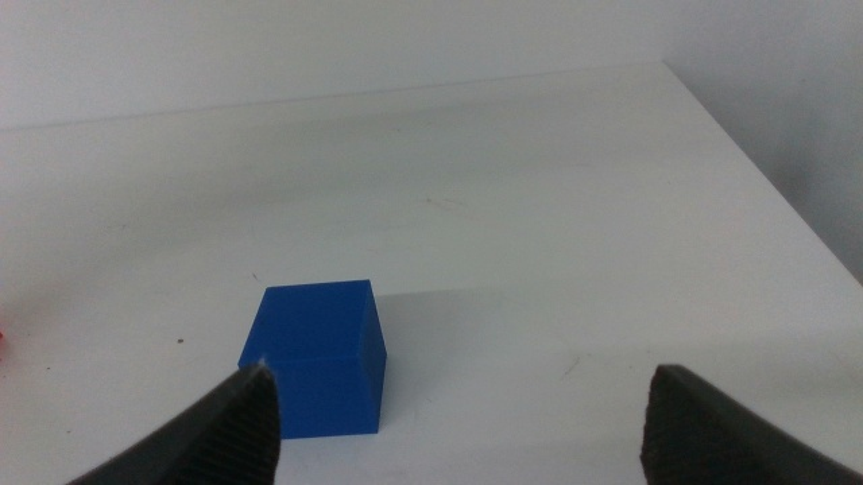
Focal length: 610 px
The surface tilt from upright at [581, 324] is 90 deg.
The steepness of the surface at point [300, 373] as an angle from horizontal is 88 deg.
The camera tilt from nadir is 56 deg.
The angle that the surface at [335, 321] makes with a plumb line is 89 deg.
